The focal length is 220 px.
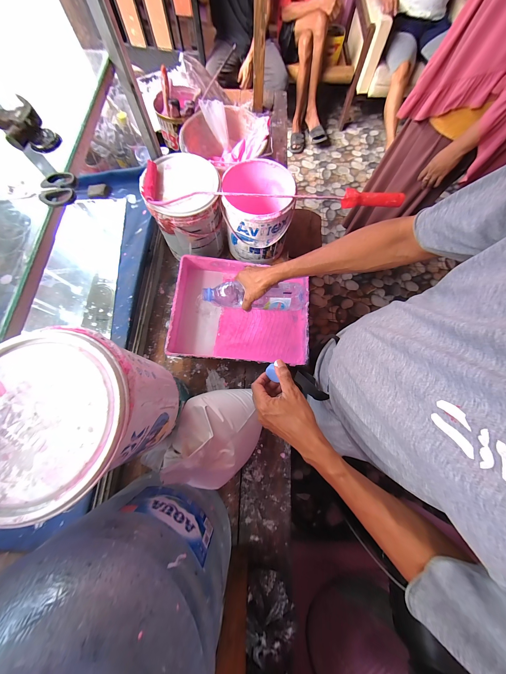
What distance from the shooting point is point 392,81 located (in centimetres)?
157.0

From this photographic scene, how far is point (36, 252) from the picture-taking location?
324 millimetres

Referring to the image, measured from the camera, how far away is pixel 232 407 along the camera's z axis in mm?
479

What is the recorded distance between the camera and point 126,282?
0.602 metres

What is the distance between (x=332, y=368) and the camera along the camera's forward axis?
1.223 feet

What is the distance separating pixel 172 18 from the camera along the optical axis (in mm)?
1375

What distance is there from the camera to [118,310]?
586mm

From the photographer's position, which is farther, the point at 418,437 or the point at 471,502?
the point at 418,437

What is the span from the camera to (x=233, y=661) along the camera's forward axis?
0.884ft

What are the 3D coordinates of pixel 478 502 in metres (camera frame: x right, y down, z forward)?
(0.160, 0.118, 0.155)

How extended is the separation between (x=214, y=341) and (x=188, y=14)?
208.0cm

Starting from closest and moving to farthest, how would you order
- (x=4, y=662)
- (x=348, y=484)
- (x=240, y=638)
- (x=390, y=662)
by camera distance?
(x=4, y=662)
(x=348, y=484)
(x=240, y=638)
(x=390, y=662)

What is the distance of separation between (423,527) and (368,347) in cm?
22.3

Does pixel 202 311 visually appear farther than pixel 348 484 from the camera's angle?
Yes

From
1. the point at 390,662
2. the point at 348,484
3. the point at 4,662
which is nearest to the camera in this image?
the point at 4,662

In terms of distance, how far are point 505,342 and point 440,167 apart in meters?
0.957

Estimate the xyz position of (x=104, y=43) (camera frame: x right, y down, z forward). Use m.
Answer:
(-0.295, -0.583, 0.434)

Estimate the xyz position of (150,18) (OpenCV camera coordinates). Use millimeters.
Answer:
(-644, -2001, 1371)

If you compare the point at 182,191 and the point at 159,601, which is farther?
the point at 182,191

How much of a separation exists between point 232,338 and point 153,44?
2267 millimetres

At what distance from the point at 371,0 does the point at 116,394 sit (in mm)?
2908

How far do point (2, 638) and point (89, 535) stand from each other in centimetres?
8.2

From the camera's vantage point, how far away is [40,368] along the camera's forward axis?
22.9cm
